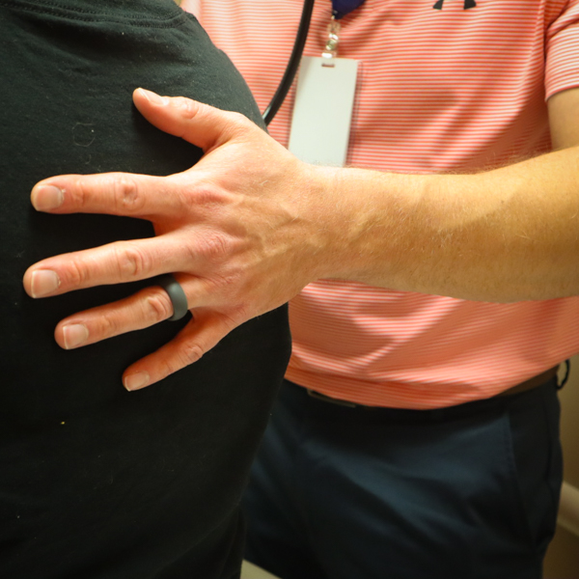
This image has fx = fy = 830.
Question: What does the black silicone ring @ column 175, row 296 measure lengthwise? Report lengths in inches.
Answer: The longest measurement of the black silicone ring @ column 175, row 296 is around 1.0 inches.

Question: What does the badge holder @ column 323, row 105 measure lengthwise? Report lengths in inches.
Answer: The longest measurement of the badge holder @ column 323, row 105 is around 4.7 inches.

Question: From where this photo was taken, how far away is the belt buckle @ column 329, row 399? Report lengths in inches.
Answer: The distance between the lens and the belt buckle @ column 329, row 399 is 28.4 inches.

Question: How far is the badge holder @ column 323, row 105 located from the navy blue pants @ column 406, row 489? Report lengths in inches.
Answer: The vector from the badge holder @ column 323, row 105 to the navy blue pants @ column 406, row 489 has a length of 12.9 inches.

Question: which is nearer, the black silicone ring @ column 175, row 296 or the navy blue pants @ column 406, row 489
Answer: Looking at the black silicone ring @ column 175, row 296 and the navy blue pants @ column 406, row 489, the camera sits closer to the black silicone ring.

